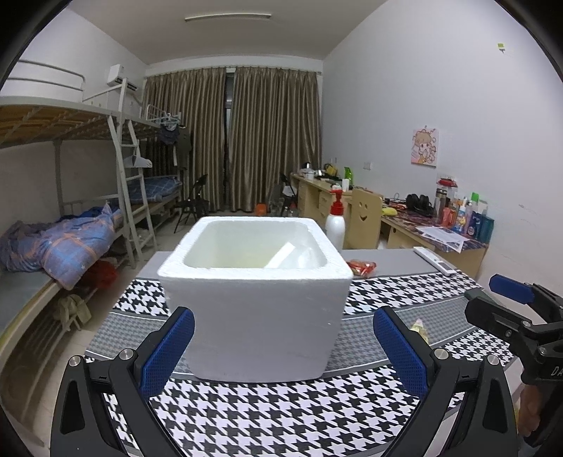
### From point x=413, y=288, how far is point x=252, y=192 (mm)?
approx. 3620 millimeters

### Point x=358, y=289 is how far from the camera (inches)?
approx. 17.6 inches

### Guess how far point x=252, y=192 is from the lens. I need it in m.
approx. 3.797 meters

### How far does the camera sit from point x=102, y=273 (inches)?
approx. 50.7 inches

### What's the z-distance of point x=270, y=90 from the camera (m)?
approx. 3.130 meters

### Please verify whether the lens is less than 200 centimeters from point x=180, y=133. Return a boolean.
false

